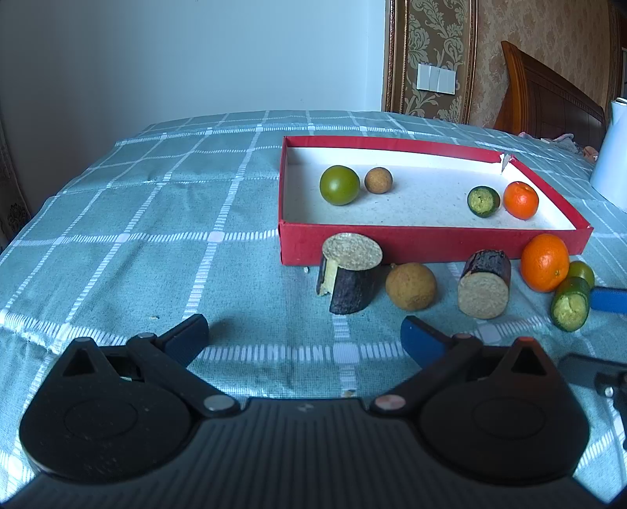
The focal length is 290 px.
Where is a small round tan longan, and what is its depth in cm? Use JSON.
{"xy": [377, 181], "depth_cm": 25.8}
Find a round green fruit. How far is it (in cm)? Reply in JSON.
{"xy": [338, 181], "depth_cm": 23.6}
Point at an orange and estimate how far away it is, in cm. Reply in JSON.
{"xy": [521, 200], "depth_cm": 23.8}
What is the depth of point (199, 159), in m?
0.356
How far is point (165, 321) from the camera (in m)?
0.154
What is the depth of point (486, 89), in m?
0.899
